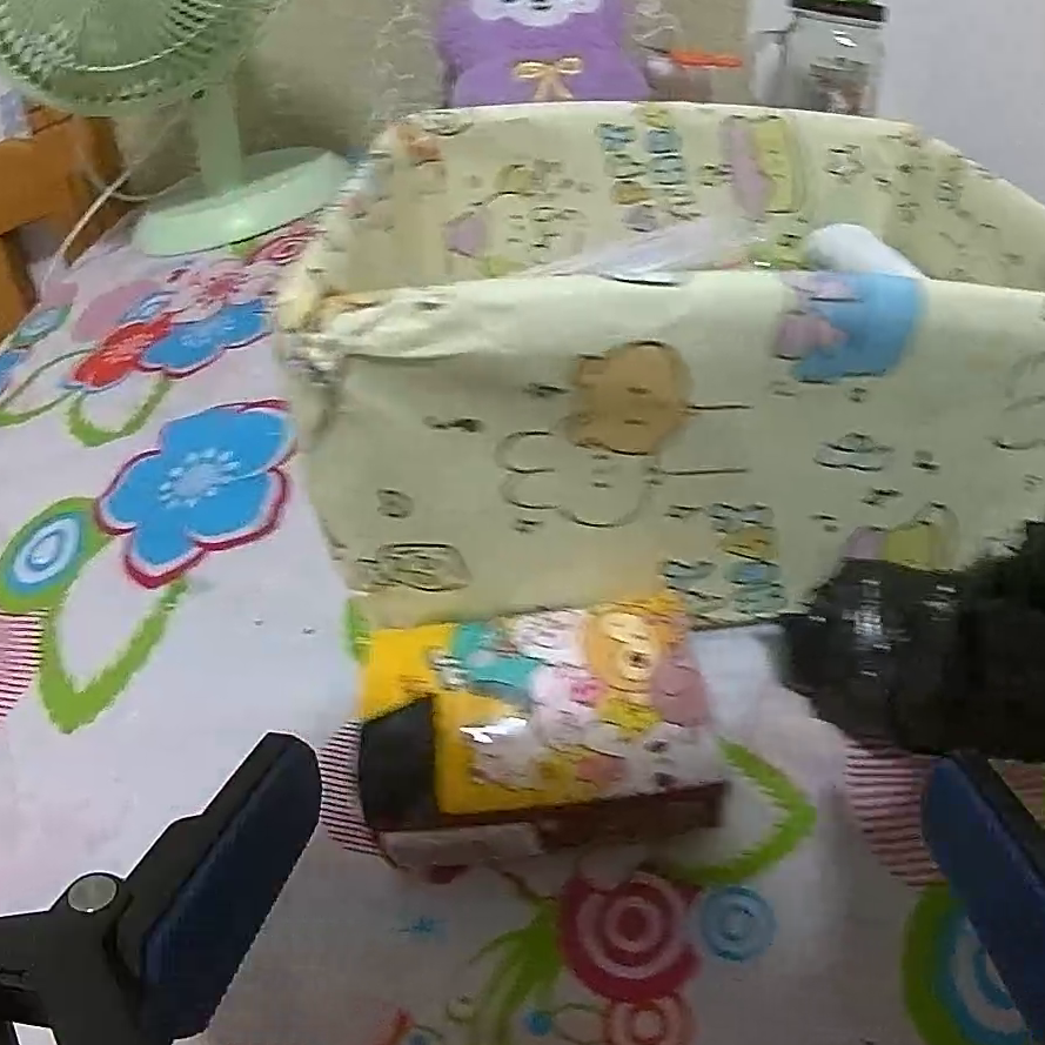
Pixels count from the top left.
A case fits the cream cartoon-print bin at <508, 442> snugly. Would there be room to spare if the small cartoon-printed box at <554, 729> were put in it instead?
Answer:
Yes
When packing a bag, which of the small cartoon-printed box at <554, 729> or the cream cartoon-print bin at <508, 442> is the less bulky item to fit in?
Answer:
The small cartoon-printed box
